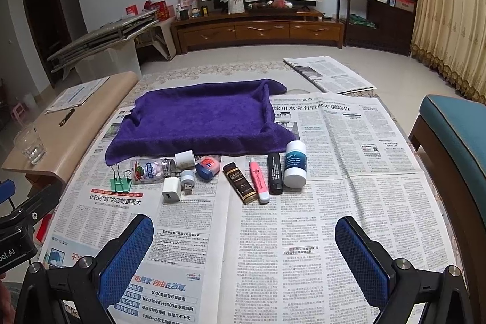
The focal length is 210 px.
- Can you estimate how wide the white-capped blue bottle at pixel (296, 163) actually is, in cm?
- It measures about 4 cm.
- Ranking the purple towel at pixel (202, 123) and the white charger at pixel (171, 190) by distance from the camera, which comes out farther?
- The purple towel sits farther back.
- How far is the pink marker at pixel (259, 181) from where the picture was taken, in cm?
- Estimated at 33 cm.
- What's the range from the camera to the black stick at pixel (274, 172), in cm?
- The camera is 34 cm from the black stick at pixel (274, 172).
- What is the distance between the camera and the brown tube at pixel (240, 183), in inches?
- About 13 in.
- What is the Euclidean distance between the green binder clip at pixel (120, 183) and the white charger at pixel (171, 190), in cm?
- The distance is about 12 cm.
